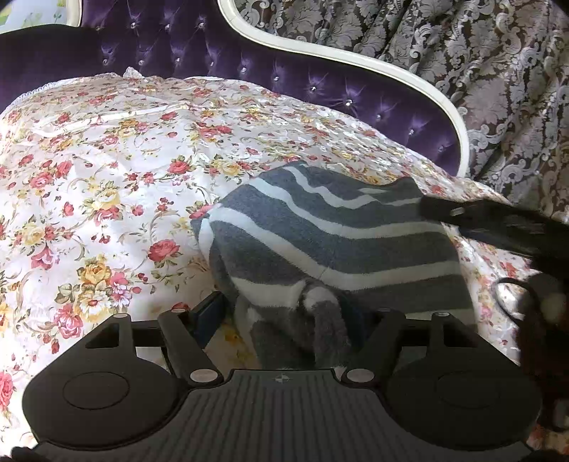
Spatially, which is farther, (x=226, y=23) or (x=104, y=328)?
(x=226, y=23)

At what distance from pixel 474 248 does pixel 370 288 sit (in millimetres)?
281

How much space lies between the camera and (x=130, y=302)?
139 mm

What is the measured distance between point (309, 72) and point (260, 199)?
539 mm

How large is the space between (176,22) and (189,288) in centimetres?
72.3

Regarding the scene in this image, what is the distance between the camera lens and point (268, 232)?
0.162 meters

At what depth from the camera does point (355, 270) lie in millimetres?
148

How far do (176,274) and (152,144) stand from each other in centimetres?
17.4

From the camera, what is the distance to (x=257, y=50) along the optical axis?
56.0 centimetres

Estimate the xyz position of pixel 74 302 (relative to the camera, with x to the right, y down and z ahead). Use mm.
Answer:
(-131, 41, 125)

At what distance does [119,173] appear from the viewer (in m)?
0.220

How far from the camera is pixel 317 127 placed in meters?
0.455

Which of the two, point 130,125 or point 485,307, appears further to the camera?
point 130,125

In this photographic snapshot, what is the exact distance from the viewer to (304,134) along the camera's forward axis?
0.373 meters

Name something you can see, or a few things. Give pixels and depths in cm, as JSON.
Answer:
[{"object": "striped garment", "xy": [338, 242], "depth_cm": 16.6}, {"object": "flowered bedspread", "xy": [106, 160], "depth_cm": 22.7}, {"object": "purple headboard", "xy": [248, 71], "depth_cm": 58.6}]

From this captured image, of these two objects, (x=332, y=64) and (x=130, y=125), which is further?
(x=332, y=64)

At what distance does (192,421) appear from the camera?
0.044 metres

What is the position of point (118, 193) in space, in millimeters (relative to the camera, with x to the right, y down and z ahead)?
(-146, -39, 204)
